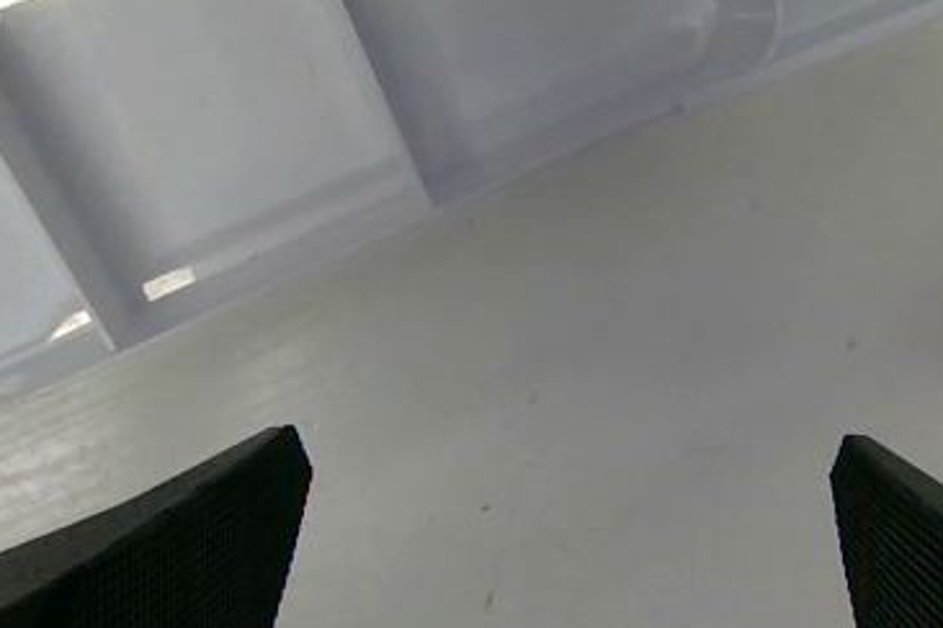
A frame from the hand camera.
With the camera turning rightward, would whatever is at the centre of the current view leave the shot later or earlier than the white tray at <78, 127>?
A) earlier
B) later
-> B
Measuring x from the photo's centre, increasing to the left, is the white tray at <78, 127>'s horizontal error positive or negative?
A) negative
B) positive
-> B
